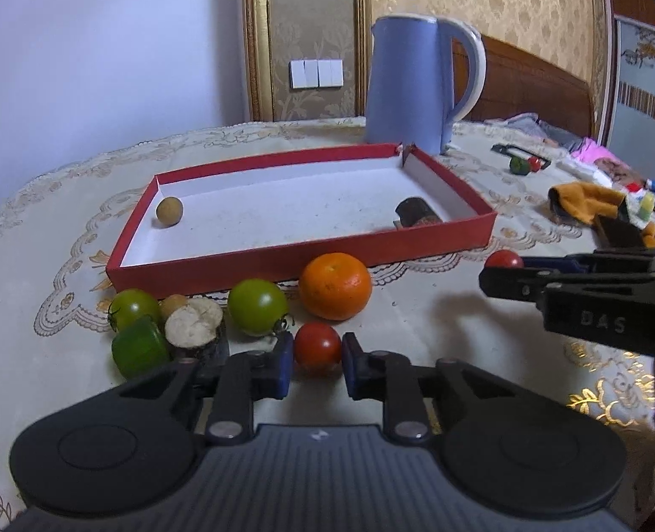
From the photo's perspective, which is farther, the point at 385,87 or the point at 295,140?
the point at 295,140

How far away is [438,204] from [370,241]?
0.469ft

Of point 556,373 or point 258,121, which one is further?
point 258,121

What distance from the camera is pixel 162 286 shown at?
0.647 feet

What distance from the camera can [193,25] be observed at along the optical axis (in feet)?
2.196

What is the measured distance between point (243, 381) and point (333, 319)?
10.9 cm

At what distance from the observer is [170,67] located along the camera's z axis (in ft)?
2.357

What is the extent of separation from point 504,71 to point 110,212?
154.5 centimetres

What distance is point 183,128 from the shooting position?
0.845m

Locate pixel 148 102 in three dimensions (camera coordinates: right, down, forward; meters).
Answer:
(-0.536, -0.493, 0.746)

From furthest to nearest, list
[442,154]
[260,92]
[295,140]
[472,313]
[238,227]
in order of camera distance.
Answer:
[260,92], [295,140], [442,154], [238,227], [472,313]

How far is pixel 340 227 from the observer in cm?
28.1

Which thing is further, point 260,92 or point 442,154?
point 260,92

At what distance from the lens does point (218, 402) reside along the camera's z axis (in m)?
0.070

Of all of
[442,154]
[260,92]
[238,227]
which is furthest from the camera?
[260,92]

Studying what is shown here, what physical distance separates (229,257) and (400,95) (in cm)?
37.7

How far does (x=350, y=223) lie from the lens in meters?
0.285

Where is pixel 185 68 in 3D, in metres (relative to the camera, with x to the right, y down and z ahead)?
(-0.421, -0.593, 0.742)

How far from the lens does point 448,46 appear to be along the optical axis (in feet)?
1.211

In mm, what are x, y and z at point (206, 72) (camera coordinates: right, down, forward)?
(-365, -588, 777)

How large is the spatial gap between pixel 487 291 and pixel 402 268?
0.259 feet

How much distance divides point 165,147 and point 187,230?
365 mm

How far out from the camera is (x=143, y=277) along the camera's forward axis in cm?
18.8
